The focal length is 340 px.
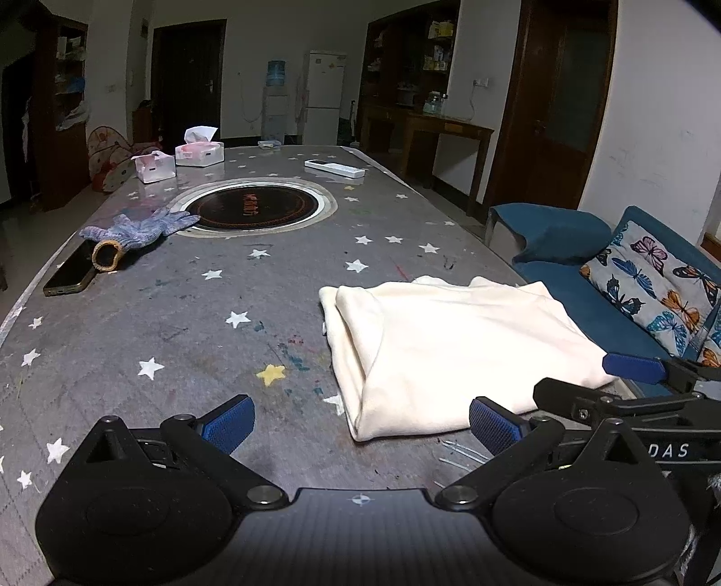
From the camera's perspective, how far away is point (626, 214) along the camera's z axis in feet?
4.003

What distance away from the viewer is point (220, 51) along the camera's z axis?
10.439 ft

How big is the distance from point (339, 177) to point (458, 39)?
9.210 ft

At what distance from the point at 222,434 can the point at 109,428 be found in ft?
0.137

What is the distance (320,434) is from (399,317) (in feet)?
0.389

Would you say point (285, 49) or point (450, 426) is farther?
point (285, 49)

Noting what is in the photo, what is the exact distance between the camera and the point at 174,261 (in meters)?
0.364

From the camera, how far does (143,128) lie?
9.876 ft

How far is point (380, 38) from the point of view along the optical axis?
340.0cm

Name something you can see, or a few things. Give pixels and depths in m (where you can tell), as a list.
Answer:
- white remote [333, 167]: 0.726 m
- cream garment [455, 347]: 0.263 m
- grey star-patterned table [180, 315]: 0.288 m
- round inset cooktop [253, 209]: 0.527 m
- phone [72, 275]
- blue sofa [608, 307]: 1.038 m

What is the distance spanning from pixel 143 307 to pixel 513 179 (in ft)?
8.397

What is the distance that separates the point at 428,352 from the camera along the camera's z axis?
25.0cm

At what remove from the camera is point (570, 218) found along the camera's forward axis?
1.207 metres

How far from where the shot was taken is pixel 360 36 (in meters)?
3.599

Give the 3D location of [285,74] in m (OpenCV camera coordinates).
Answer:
(-1.080, -3.393, 3.696)

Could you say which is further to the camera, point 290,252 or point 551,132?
point 551,132

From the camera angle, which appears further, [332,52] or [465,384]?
[332,52]

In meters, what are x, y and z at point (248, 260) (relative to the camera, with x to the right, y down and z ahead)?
(-0.136, -0.068, 0.379)
